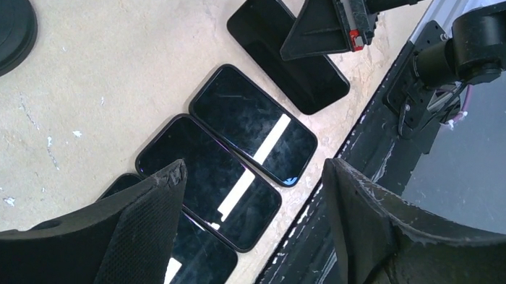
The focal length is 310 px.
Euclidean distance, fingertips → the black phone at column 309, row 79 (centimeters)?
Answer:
23.0
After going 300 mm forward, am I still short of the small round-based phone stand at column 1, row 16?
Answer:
nope
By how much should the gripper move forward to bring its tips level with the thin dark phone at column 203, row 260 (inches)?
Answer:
0.6
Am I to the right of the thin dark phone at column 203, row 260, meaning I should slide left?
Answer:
yep
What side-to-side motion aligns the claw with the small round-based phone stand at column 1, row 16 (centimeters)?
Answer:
left by 22.5
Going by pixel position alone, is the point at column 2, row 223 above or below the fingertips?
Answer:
below
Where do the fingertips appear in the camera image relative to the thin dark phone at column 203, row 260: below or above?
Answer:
above
